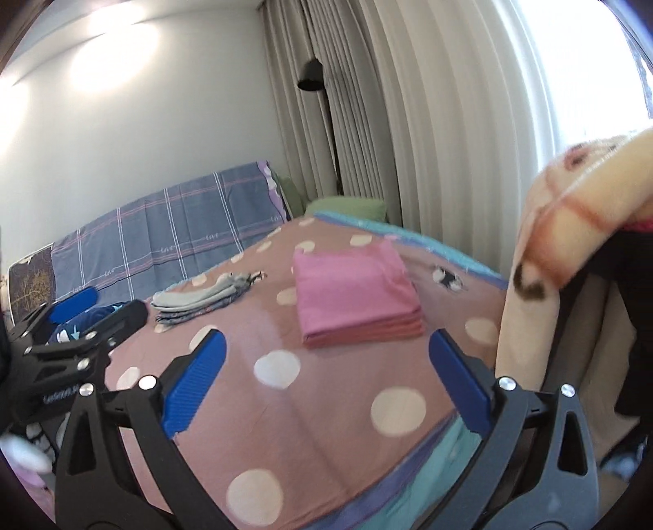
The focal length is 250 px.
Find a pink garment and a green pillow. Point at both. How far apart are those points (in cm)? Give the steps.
Pink garment: at (354, 295), depth ≈ 40.2 cm
Green pillow: at (357, 206), depth ≈ 102.0 cm
Offset across the image ≈ 28.5 cm
Depth offset = 102.0 − 40.2 = 61.8 cm
Total distance = √(offset across the image² + depth offset²) = √(28.5² + 61.8²) = 68.1 cm
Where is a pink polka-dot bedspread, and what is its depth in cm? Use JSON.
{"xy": [293, 429], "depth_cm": 24.0}
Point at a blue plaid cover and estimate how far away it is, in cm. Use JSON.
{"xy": [159, 240], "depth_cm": 106.2}
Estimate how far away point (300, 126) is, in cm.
142.2
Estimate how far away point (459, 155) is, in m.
0.810
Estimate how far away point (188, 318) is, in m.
0.497
